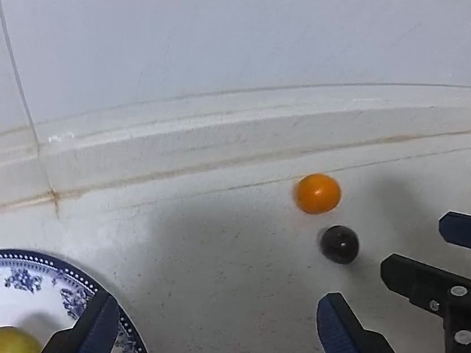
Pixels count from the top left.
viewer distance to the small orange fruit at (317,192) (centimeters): 24.6
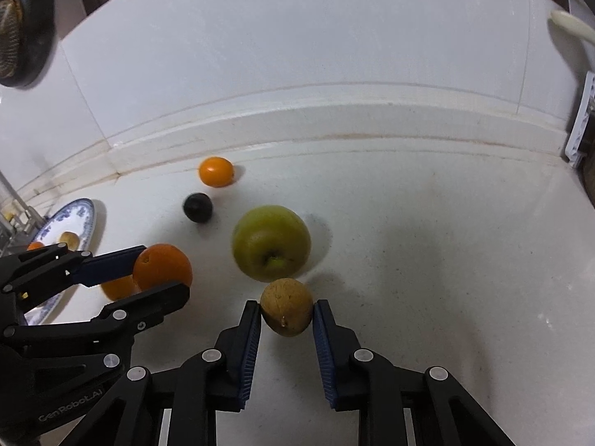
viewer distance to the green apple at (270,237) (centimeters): 13.9
